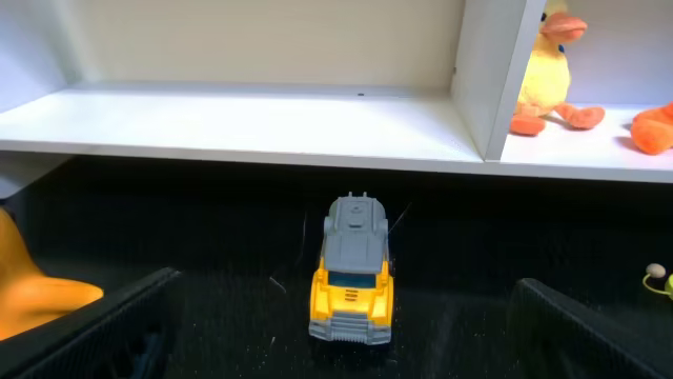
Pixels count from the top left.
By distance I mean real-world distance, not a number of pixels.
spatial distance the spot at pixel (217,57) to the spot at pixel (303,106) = 16.3cm
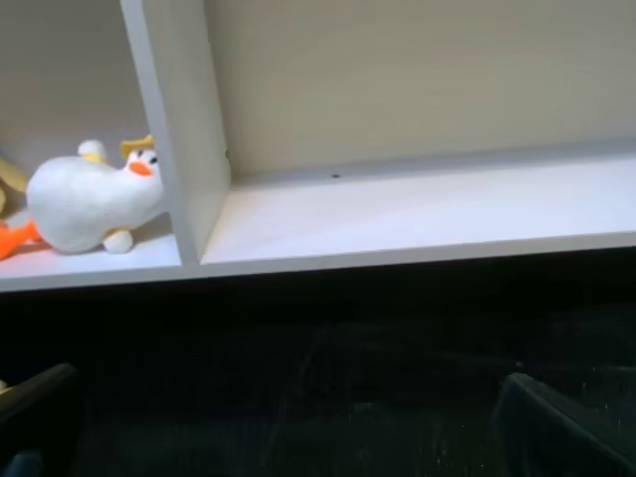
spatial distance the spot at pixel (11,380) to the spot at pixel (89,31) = 32.0cm
